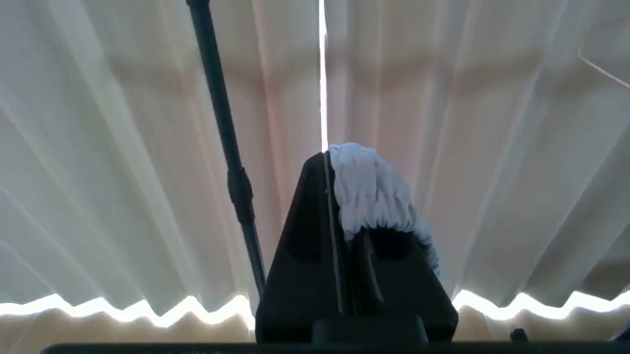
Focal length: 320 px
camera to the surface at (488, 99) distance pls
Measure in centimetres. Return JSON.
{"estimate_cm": 57.3}
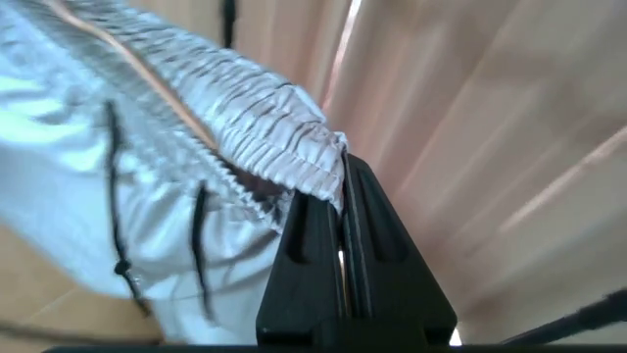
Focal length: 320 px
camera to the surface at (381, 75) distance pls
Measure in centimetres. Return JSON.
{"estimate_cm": 65.5}
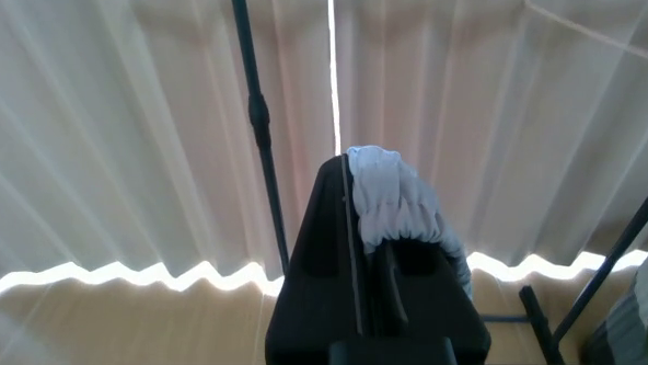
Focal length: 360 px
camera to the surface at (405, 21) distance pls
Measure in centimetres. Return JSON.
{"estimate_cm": 66.9}
